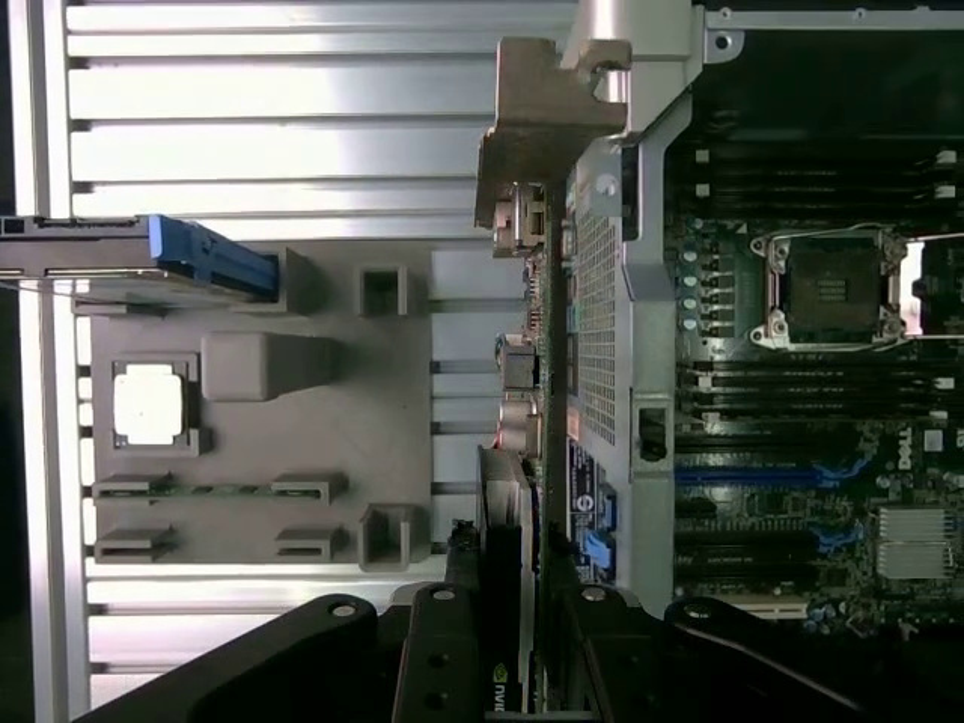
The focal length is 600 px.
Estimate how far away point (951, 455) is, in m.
0.371
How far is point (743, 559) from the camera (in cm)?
37.2
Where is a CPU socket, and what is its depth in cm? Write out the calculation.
Location: (832, 279)
Edges: (767, 289), (898, 289)
Size in pixels = 898 − 767 = 131 px
Actual size ≈ 8.0 cm
Depth = focal length × actual size ÷ size in pixels = 600 × 8.0 ÷ 131 = 36.6 cm
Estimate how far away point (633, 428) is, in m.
0.220
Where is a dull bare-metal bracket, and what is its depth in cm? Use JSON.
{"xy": [550, 116], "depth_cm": 10.6}
